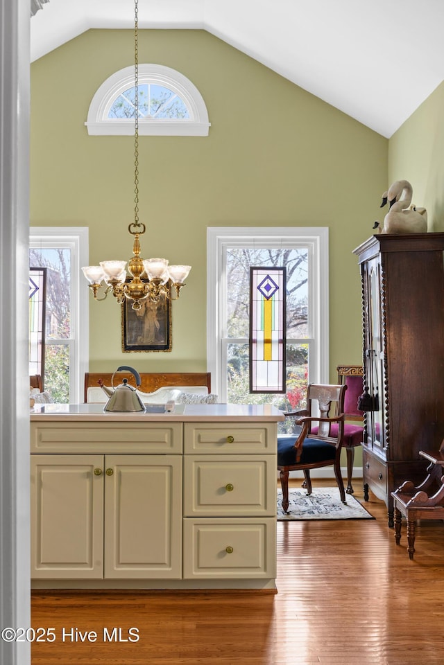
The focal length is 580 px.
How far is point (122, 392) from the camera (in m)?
3.22
